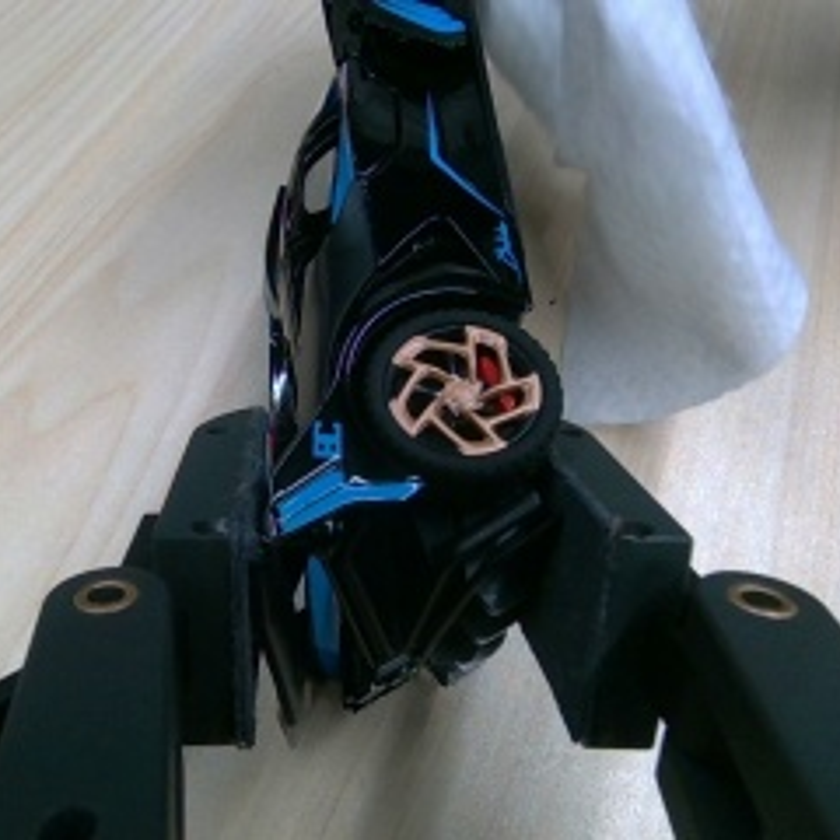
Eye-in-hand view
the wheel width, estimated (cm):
1.9
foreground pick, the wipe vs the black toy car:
black toy car
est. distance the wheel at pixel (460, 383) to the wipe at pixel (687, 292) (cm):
8.1
